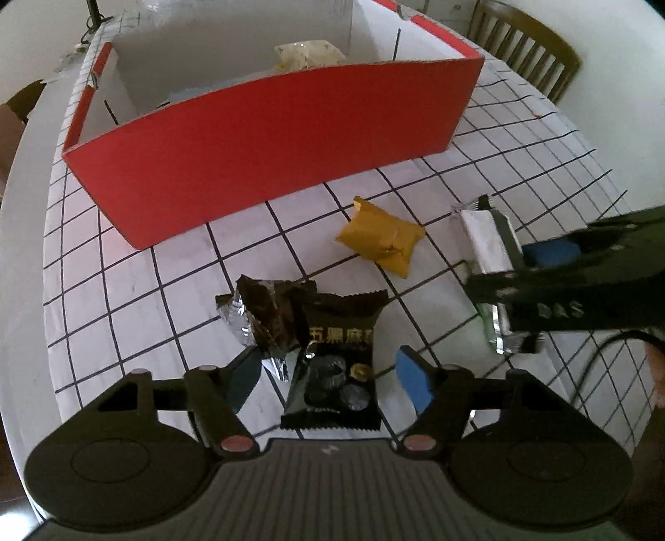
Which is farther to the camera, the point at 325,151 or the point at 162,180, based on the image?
the point at 325,151

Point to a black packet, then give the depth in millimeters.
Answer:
(337, 358), 152 millimeters

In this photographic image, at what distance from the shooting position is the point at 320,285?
0.200 metres

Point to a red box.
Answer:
(266, 142)

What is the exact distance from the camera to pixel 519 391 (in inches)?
2.90

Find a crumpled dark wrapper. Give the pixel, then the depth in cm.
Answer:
(262,316), 15.2 cm

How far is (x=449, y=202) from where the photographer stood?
23.4cm

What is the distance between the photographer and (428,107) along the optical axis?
0.191 meters

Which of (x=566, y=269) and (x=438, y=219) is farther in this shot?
(x=438, y=219)

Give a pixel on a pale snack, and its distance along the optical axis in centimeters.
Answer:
(310, 54), 22.7 centimeters

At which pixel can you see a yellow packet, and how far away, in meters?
(380, 239), 0.192 meters

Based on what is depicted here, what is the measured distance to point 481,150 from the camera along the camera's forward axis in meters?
0.265

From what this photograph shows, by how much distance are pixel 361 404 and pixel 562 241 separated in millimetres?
160

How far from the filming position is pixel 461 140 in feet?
0.883

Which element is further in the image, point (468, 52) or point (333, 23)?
point (333, 23)

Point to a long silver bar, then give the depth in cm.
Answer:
[491, 250], 19.0 cm

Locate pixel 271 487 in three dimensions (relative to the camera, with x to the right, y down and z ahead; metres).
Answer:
(-0.011, 0.038, 0.047)

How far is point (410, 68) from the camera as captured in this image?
149 mm

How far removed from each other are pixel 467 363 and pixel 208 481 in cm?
17.7

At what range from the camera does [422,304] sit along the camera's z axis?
0.198 metres

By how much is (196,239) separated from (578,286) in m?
0.224

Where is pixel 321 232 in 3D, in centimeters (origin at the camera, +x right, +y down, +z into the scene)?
(-0.6, -3.1, 21.5)

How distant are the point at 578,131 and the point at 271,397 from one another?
514 mm
